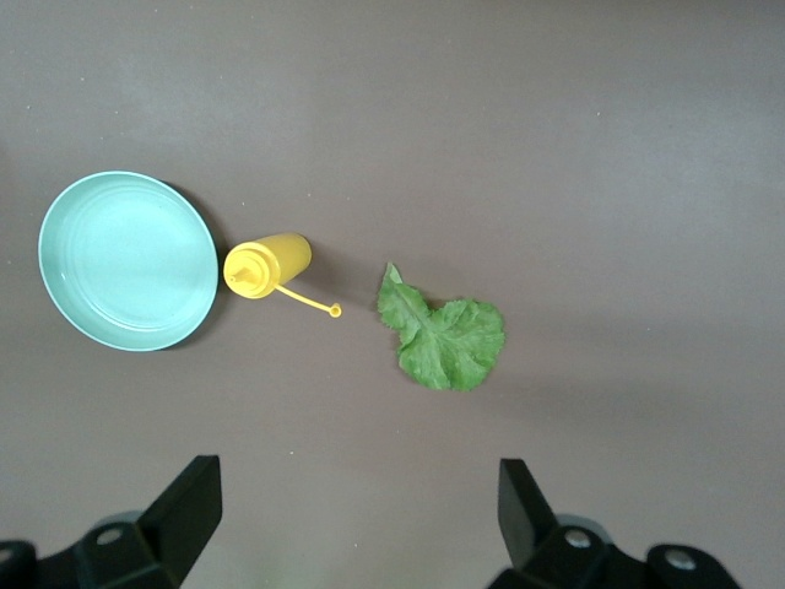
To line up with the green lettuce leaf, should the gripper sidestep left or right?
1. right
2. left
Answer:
1
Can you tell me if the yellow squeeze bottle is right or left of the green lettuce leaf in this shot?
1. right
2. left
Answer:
2
